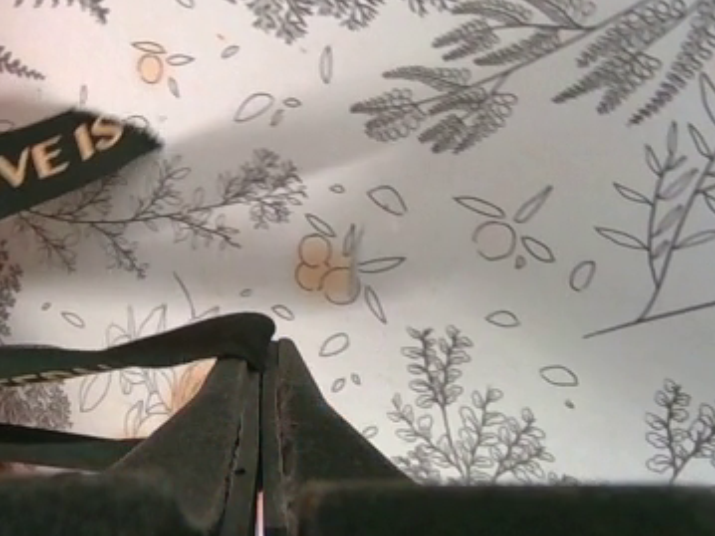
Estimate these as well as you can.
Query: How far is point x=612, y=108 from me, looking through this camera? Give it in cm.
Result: 14.4 cm
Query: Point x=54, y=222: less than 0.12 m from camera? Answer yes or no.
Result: No
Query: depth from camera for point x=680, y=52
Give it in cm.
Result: 13.8 cm
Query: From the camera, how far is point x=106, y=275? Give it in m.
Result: 0.209 m
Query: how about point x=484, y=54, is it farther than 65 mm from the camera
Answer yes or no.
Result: Yes
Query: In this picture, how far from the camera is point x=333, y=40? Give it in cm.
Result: 16.5 cm
